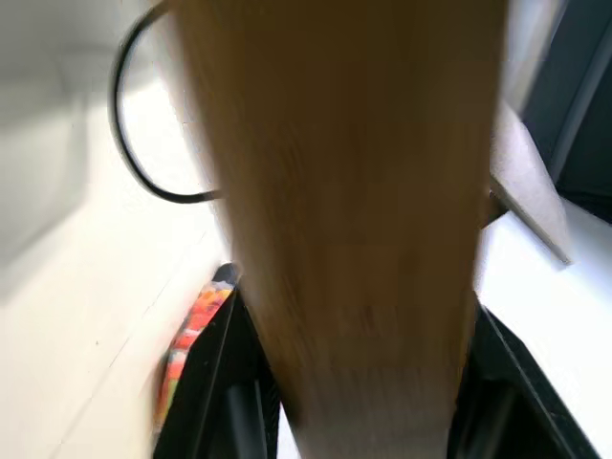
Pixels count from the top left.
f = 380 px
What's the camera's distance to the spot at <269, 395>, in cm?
approximately 6 cm
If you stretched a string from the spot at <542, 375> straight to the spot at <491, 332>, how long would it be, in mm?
approximately 10 mm
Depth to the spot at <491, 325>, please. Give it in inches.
approximately 3 in
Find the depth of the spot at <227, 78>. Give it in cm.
approximately 4 cm
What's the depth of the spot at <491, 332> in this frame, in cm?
approximately 7 cm
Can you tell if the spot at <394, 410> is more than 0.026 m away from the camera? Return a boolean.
true
